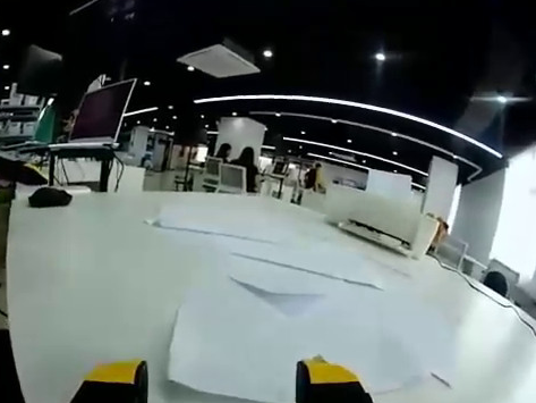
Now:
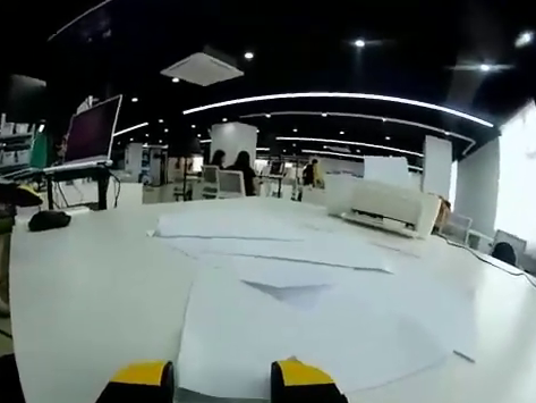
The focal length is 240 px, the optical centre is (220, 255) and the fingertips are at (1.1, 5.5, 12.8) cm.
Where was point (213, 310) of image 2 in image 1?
[207, 308]
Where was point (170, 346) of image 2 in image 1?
[161, 341]
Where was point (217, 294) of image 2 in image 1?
[211, 293]
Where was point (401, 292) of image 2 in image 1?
[389, 310]
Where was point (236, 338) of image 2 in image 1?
[227, 338]
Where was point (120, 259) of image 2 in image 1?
[119, 246]
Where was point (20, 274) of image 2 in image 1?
[18, 250]
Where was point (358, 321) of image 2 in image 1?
[344, 334]
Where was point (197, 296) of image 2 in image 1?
[192, 293]
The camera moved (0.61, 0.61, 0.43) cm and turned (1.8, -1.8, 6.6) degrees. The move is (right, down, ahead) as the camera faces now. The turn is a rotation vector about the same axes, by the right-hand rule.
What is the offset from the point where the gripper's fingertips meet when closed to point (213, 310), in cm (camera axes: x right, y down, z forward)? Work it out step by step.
Match in image 1: (207, 308)
Lens distortion: small
With the camera's turn undone = (207, 308) rotated by (-1.8, 1.8, -6.6) degrees = (221, 317)
Parallax in x = 221 - 213 = 8 px, too small to triangulate
Depth: about 18.4 cm
Right of the camera = (x - centre x) * depth / focal length = (213 - 220) * 18.4 / 240 = -0.5 cm
Down from the camera = (y - centre y) * depth / focal length = (310 - 255) * 18.4 / 240 = 4.2 cm
From the fingertips = (right, down, depth) - fingertips = (-0.5, 4.2, 18.4) - (1.1, 5.5, 12.8) = (-1.6, -1.3, 5.6) cm
Between the fingers? no
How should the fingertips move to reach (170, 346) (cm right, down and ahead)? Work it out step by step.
Match in image 1: (161, 341)
Lens distortion: small
With the camera's turn undone = (161, 341) rotated by (-1.8, 1.8, -6.6) degrees = (179, 355)
Parallax in x = 179 - 170 = 9 px, too small to triangulate
Depth: about 14.0 cm
Right of the camera: about -3.1 cm
Down from the camera: about 5.7 cm
From the fingertips = (right, down, depth) - fingertips = (-3.1, 5.7, 14.0) - (1.1, 5.5, 12.8) = (-4.2, 0.2, 1.2) cm
Between the fingers? maybe
